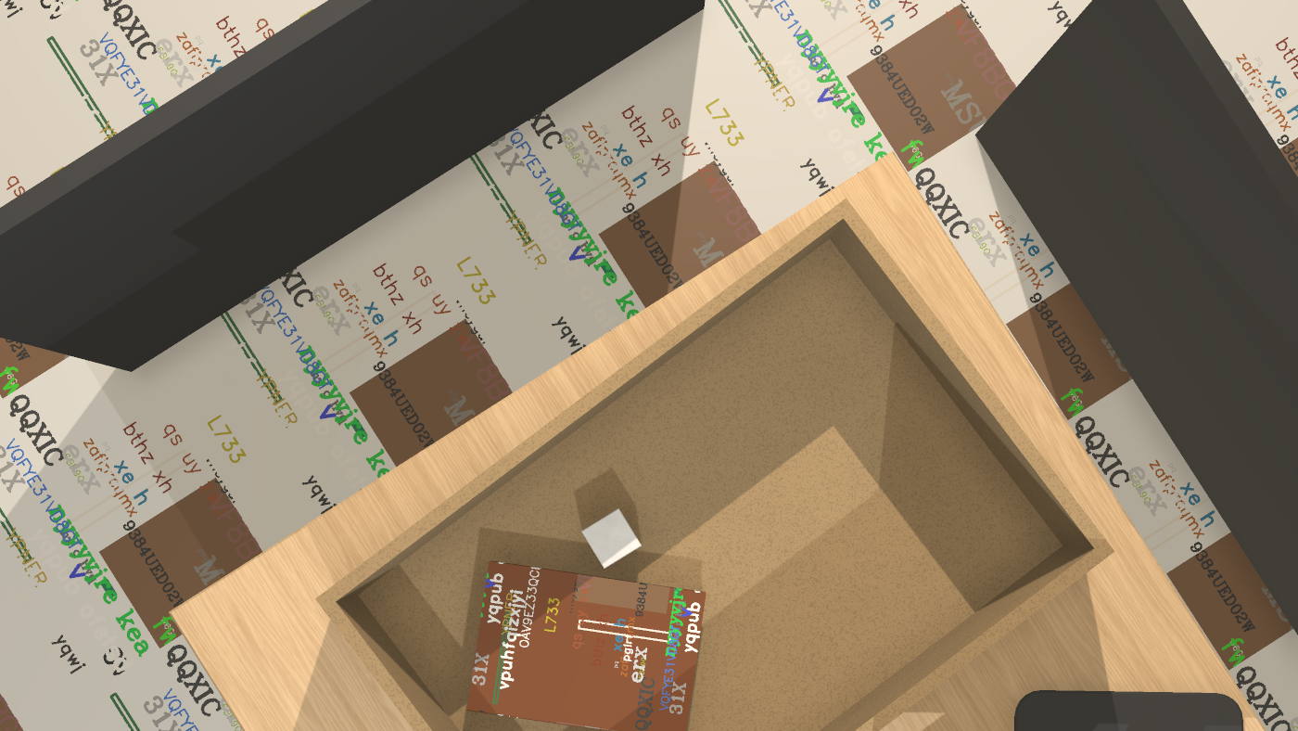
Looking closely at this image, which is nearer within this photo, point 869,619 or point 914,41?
point 869,619

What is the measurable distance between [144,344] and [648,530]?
3.242 ft

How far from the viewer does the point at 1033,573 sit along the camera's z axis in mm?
3009

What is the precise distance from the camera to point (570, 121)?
3.99 meters

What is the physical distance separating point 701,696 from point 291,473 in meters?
1.06

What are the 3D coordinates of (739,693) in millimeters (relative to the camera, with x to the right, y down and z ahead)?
(87, 317, 3051)

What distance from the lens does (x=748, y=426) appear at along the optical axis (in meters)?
3.06

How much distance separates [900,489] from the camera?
306.0 cm

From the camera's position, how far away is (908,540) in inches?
120.40

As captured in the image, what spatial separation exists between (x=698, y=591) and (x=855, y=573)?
0.501 ft

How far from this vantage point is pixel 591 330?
3974mm

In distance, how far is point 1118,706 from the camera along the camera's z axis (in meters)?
3.04

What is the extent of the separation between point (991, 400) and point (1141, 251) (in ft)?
2.10

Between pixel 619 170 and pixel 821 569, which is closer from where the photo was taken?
pixel 821 569

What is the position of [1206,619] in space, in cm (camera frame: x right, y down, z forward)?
(69.9, 31.8, 395.7)

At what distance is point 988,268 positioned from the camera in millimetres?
3977

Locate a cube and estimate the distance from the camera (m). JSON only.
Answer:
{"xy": [611, 538], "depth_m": 3.016}
